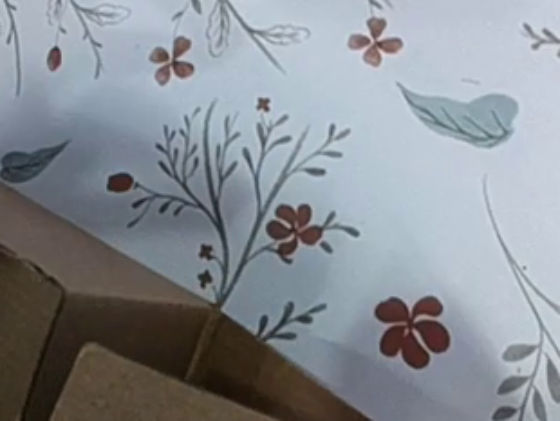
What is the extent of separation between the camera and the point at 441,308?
0.131 meters

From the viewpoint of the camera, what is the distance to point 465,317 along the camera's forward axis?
0.425 feet

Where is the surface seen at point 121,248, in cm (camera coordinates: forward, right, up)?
(15.7, -4.1, -1.0)

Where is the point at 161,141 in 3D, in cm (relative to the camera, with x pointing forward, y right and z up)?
(16.0, -3.1, 1.8)

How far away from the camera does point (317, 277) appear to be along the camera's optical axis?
0.141 m

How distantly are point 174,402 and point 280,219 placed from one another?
0.219 ft

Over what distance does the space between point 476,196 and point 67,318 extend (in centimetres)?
9.0

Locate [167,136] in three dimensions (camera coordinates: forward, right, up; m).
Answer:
(0.159, -0.029, 0.020)

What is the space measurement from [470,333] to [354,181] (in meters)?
0.043

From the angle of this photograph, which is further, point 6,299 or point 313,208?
point 6,299

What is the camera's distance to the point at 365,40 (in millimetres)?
147

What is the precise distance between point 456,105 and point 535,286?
0.145 feet

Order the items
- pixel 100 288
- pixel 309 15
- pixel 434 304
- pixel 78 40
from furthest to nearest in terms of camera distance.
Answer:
pixel 78 40
pixel 309 15
pixel 434 304
pixel 100 288

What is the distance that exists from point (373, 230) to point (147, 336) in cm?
5.6

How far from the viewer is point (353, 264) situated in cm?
13.9

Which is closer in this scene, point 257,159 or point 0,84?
point 257,159

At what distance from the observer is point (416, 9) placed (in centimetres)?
14.5

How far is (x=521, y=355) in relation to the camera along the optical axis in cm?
12.4

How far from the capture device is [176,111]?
6.30 inches

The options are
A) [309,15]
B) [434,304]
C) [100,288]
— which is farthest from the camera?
[309,15]

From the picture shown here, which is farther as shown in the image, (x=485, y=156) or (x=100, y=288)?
(x=485, y=156)

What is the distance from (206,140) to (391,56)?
0.051 meters

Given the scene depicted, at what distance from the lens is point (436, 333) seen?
5.14 inches
